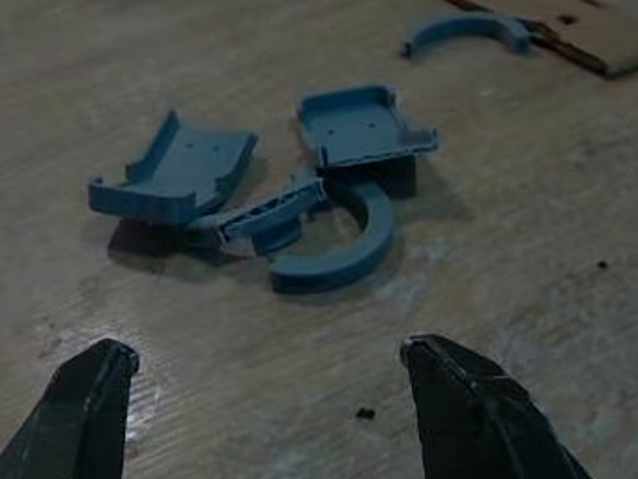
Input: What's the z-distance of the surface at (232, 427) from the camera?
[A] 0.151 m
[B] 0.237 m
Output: B
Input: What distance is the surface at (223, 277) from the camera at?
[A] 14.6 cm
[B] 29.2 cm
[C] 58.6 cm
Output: B
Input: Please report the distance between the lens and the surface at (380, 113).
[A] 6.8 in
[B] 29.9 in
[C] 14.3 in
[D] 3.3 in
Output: C
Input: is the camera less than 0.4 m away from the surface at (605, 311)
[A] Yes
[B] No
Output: A
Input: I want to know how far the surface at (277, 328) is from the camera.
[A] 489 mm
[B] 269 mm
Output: B
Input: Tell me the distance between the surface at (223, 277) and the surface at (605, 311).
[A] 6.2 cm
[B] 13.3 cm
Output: B
